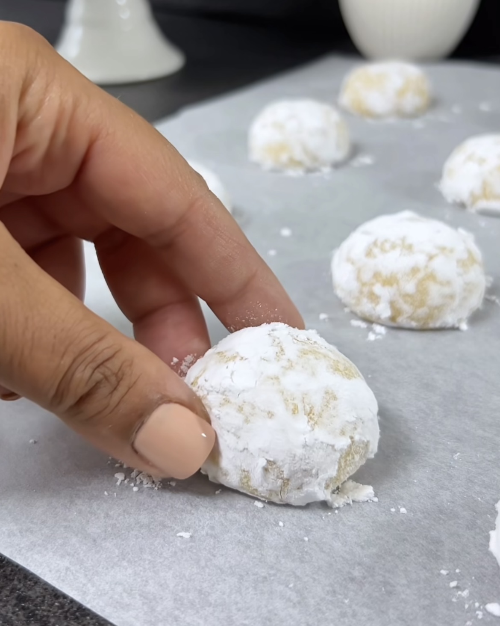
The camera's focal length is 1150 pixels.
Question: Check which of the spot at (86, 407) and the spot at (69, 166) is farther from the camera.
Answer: the spot at (69, 166)

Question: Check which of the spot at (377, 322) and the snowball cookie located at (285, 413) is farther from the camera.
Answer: the spot at (377, 322)

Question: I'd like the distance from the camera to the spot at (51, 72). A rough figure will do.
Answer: ~231 millimeters

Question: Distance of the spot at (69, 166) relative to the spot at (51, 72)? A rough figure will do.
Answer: ~20 millimeters

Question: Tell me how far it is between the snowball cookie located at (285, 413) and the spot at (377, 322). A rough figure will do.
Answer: ~82 millimeters

